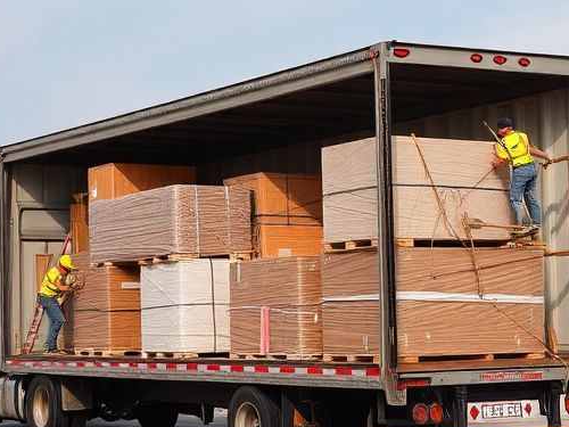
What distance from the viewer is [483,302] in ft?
38.7

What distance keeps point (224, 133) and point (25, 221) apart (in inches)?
140

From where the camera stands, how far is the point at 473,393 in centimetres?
1180

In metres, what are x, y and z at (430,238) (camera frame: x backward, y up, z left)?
(-11.69, -0.22, -1.27)

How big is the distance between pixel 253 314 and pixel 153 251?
1.93 m

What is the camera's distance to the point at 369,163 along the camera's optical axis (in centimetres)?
1178

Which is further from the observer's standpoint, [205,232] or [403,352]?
[205,232]

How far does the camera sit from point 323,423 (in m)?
12.7

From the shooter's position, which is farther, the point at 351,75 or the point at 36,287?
the point at 36,287

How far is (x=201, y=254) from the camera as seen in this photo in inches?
568

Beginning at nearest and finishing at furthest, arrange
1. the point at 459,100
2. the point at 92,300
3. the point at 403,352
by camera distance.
1. the point at 403,352
2. the point at 459,100
3. the point at 92,300

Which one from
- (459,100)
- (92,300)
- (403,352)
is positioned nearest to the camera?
(403,352)

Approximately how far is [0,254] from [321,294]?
677cm

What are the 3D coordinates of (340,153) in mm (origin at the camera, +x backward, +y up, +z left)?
(-12274, 548, -512)

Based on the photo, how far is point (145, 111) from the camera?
1501 centimetres

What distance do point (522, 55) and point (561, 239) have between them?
1.89 metres

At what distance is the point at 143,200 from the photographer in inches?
597

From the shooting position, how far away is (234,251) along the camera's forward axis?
14452 mm

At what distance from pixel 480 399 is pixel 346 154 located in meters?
2.48

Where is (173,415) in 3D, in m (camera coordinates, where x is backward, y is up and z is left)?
(-18.28, -2.72, 1.50)

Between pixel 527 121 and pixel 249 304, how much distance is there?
10.8ft

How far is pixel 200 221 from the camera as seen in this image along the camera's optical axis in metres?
14.5

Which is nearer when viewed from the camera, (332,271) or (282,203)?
(332,271)
